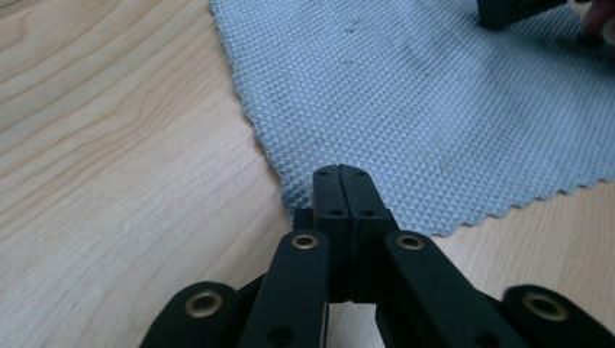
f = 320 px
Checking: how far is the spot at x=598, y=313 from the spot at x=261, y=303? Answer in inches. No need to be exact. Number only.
6
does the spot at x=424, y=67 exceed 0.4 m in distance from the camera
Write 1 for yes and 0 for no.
0
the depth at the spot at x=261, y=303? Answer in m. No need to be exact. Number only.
0.06
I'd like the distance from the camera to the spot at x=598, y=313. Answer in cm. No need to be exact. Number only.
13
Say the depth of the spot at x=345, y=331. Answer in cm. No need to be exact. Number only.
11
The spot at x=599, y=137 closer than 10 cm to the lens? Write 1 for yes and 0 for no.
0
